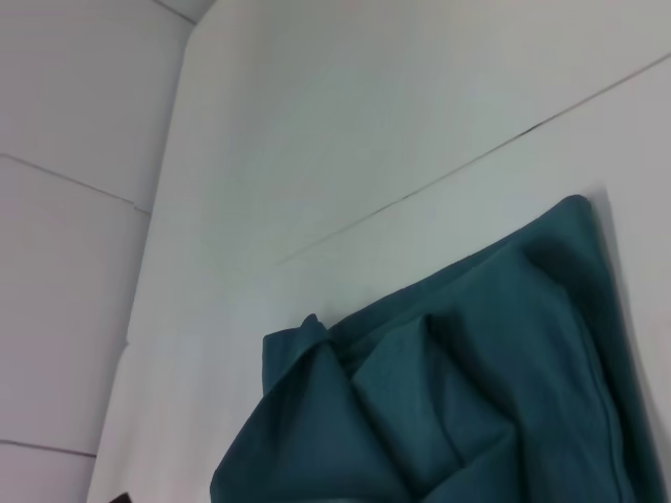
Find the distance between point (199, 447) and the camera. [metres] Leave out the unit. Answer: 0.622
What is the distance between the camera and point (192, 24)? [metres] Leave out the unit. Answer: 1.131
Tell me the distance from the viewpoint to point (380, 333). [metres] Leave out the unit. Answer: 0.444
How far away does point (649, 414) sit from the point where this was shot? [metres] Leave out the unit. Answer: 0.286
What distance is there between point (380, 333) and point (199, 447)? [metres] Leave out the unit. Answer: 0.277
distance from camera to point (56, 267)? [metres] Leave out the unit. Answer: 0.895
